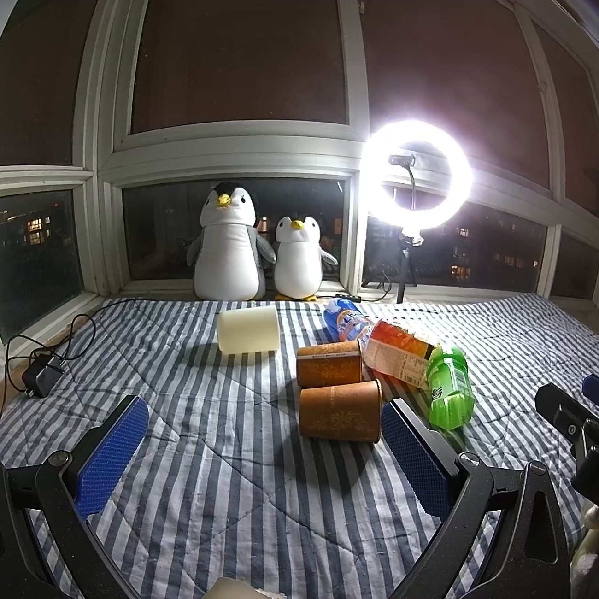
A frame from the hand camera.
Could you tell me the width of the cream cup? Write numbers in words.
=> ten centimetres
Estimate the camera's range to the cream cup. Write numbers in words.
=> forty-five centimetres
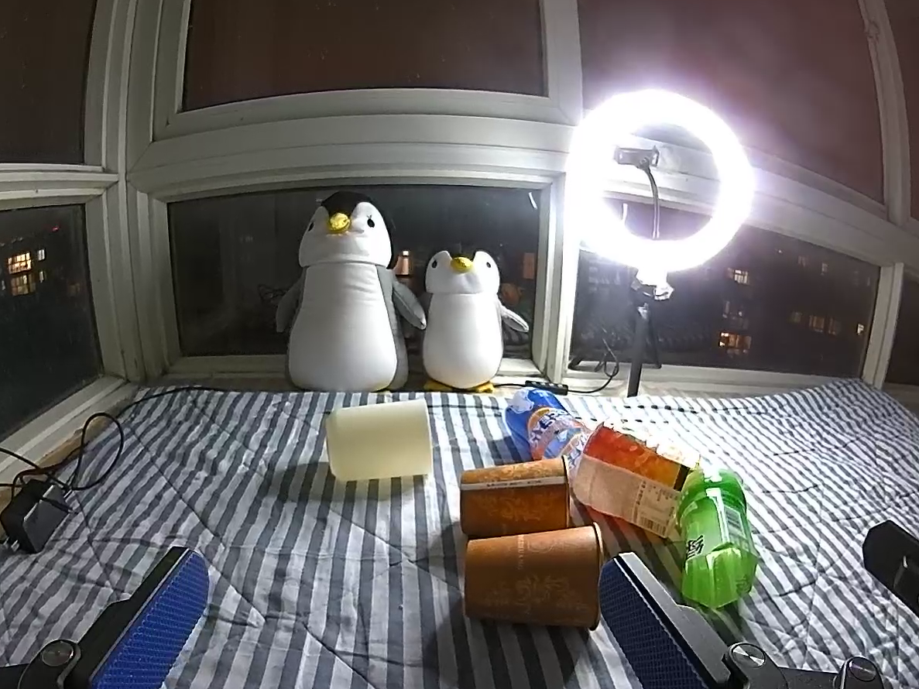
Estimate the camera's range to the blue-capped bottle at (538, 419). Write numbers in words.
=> forty-eight centimetres
